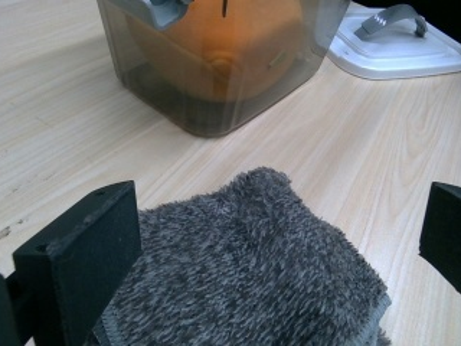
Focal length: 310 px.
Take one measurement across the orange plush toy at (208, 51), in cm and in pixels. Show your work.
Actual size ≈ 12.7 cm
Endpoints: (141, 51), (297, 51)
Size in pixels = 297 - 141 = 156 px
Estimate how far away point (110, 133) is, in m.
0.24
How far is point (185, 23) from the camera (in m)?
0.19
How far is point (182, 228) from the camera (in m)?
0.17
